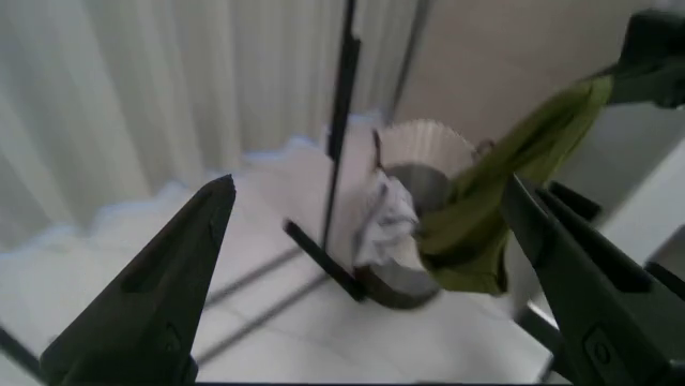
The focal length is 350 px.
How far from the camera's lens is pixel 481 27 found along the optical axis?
1.426 m

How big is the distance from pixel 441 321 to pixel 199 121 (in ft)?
3.507

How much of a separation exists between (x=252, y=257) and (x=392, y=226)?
1.987 feet

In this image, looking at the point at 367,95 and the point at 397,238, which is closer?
the point at 397,238

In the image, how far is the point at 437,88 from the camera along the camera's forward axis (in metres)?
1.635

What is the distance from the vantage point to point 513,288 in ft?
3.993

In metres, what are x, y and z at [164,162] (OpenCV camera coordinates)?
(-0.662, -0.118, 1.264)

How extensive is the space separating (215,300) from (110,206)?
0.553 m

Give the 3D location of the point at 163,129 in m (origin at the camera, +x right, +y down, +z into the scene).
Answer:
(-0.630, -0.228, 1.193)

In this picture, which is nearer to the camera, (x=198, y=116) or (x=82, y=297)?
(x=82, y=297)

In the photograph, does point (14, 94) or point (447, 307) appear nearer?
point (14, 94)

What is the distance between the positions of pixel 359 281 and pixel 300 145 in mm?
828

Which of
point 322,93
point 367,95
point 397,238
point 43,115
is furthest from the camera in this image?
point 367,95

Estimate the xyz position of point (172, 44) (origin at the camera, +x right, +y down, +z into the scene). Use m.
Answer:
(-0.517, -0.453, 1.031)

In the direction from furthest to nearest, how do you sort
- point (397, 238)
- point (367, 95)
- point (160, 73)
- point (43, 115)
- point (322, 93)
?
point (367, 95) > point (322, 93) > point (160, 73) > point (43, 115) > point (397, 238)

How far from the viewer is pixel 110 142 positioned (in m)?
1.086

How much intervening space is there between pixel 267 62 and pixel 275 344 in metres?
0.996

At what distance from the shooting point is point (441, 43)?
5.105 feet

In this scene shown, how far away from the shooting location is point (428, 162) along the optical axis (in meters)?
1.189

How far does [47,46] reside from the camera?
867 millimetres

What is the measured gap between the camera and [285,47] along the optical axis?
1.337 metres

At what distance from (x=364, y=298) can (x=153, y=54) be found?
3.285 feet

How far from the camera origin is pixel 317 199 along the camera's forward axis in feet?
4.723
